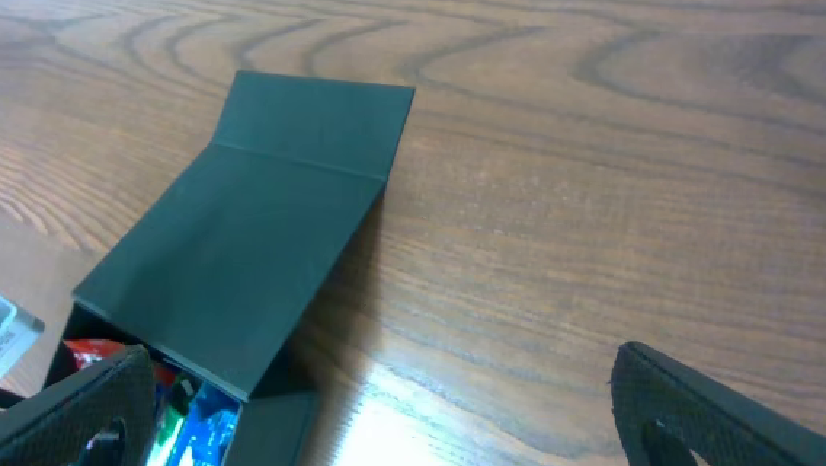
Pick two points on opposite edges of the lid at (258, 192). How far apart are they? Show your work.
Actual size ≈ 25.5 cm
Edge pixels: (158, 349), (330, 80)
Apparent size = √((330 − 158)² + (349 − 80)²) = 319 px
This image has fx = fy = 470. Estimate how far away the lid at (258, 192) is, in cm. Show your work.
Distance = focal length × actual size / apparent size = 470 × 25.5 / 319 = 37.6 cm
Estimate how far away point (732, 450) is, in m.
0.062
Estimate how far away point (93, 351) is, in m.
0.368
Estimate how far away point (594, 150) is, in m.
0.305
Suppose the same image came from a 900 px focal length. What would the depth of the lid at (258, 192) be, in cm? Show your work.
Distance = focal length × actual size / apparent size = 900 × 25.5 / 319 = 71.9 cm
